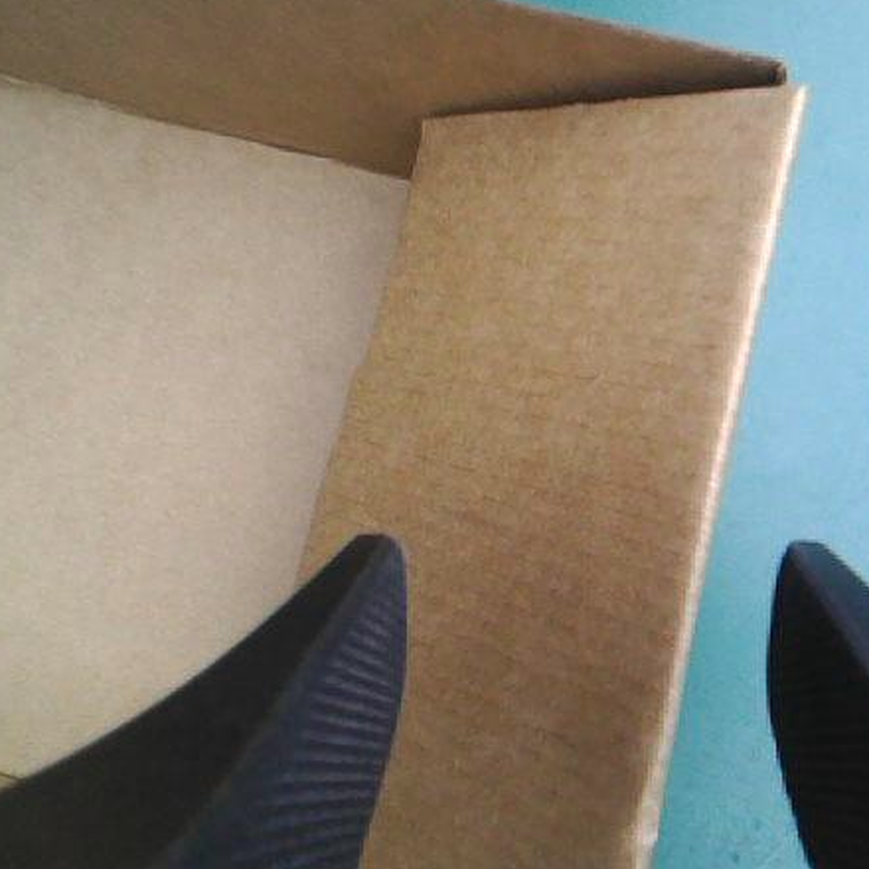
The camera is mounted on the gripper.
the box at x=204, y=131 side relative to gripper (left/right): left
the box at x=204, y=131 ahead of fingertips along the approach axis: 170 mm
